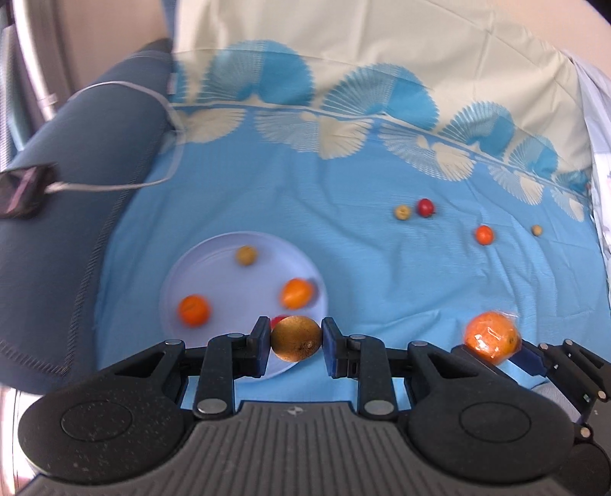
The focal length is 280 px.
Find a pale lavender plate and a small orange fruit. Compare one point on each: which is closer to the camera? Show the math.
Pale lavender plate: pixel (214, 260), depth ≈ 35.9 cm
Small orange fruit: pixel (194, 310), depth ≈ 29.5 cm
Comparison: 29.5 < 35.9
Answer: small orange fruit
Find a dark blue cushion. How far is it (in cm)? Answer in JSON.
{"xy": [76, 160], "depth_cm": 26.7}
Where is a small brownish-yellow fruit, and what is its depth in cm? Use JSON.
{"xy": [296, 338], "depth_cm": 13.0}
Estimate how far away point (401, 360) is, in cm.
9.1
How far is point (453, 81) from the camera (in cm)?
50.1
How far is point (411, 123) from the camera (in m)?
0.55
